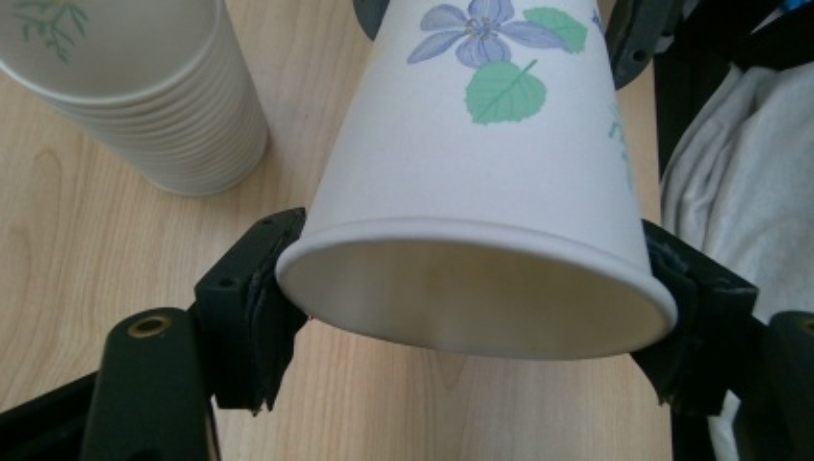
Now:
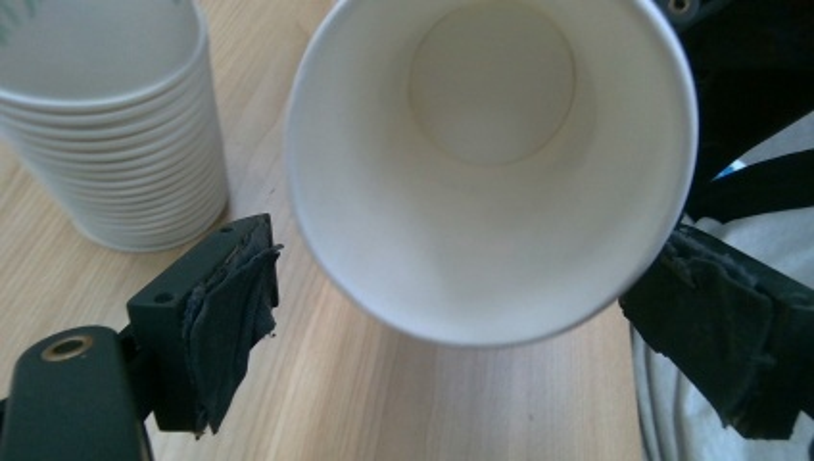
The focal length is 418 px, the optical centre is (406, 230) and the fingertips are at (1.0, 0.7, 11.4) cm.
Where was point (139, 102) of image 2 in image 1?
[178, 84]
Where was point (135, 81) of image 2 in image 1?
[174, 67]
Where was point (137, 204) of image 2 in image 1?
[195, 161]
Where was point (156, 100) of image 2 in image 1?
[193, 77]
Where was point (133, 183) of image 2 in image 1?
[188, 146]
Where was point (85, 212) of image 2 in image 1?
[156, 172]
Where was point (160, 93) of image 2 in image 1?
[195, 69]
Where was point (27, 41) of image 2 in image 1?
[84, 57]
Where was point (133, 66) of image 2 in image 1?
[170, 54]
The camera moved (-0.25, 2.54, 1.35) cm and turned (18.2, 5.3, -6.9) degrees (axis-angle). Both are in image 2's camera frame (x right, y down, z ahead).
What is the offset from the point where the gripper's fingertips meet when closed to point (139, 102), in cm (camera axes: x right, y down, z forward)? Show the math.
Match in image 1: (178, 84)
Lens distortion: small
Corrected for the turn = (178, 84) rotated by (-18.2, -5.3, 6.9) degrees = (154, 191)
Shift in y = 191 - 102 = 89 px
Pixels from centre = 191 - 230 = -39 px
Depth = (focal length * move down - pixels from centre * move ahead) / shift = (418 * 2.54 - (-39) * 1.35) / 89 = (1061.72 - (-52.65)) / 89 = 1114.37 / 89 = 12.5 cm
Right of the camera = (x - centre x) * depth / focal length = (139 - 406) * 12.5 / 418 = -8.0 cm
Down from the camera = (y - centre y) * depth / focal length = (102 - 230) * 12.5 / 418 = -3.8 cm
Offset = (right, down, depth) - fingertips = (-8.0, -3.8, 12.5) - (1.0, 0.7, 11.4) = (-9.0, -4.5, 1.1) cm
Would closing now pinch that exact spot? no
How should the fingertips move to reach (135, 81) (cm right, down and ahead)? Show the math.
Match in image 1: (174, 67)
Lens distortion: small
Corrected for the turn = (174, 67) rotated by (-18.2, -5.3, 6.9) degrees = (155, 175)
Shift in y = 175 - 81 = 94 px
Pixels from centre = 175 - 230 = -55 px
Depth = (focal length * move down - pixels from centre * move ahead) / shift = (418 * 2.54 - (-55) * 1.35) / 94 = (1061.72 - (-74.25)) / 94 = 1135.97 / 94 = 12.1 cm
Right of the camera = (x - centre x) * depth / focal length = (135 - 406) * 12.1 / 418 = -7.8 cm
Down from the camera = (y - centre y) * depth / focal length = (81 - 230) * 12.1 / 418 = -4.3 cm
Offset = (right, down, depth) - fingertips = (-7.8, -4.3, 12.1) - (1.0, 0.7, 11.4) = (-8.8, -5.0, 0.7) cm
Would closing now pinch that exact spot? no
